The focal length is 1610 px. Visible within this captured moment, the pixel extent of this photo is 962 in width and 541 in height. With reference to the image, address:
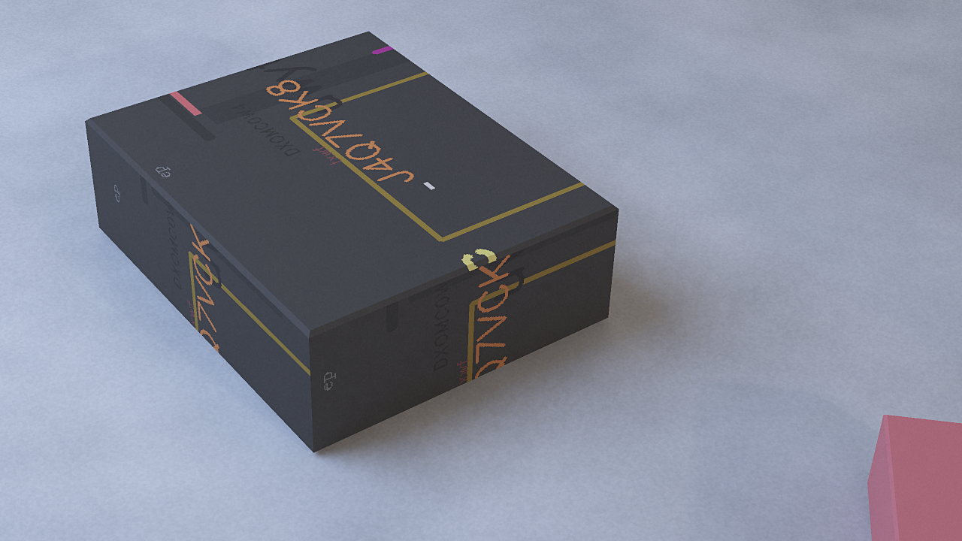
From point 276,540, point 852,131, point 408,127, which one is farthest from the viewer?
point 852,131

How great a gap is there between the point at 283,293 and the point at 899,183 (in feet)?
0.506

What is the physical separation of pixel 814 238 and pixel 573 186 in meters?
0.065

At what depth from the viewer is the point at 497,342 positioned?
0.297 meters

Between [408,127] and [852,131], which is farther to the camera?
[852,131]

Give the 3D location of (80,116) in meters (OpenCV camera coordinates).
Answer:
(-0.092, -0.036, 0.370)

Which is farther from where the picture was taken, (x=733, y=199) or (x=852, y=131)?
(x=852, y=131)

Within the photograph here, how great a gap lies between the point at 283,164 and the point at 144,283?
0.040m

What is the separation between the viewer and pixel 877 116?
382mm

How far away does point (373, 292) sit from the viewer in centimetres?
27.5

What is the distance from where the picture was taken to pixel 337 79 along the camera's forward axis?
13.12 inches

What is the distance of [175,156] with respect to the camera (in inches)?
12.10

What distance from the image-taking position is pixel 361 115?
32.2 centimetres

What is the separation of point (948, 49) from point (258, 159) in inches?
7.66

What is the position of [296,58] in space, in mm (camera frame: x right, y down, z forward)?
(-39, -45, 340)

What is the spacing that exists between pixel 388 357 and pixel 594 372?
0.044 m

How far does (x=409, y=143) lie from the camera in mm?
314

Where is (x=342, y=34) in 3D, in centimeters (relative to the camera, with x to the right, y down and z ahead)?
(-3.5, -6.0, 40.6)

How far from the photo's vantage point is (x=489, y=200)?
0.979ft

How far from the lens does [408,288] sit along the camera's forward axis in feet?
0.905

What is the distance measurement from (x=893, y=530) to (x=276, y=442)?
10.6 cm

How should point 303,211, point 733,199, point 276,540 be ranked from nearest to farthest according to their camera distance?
1. point 276,540
2. point 303,211
3. point 733,199
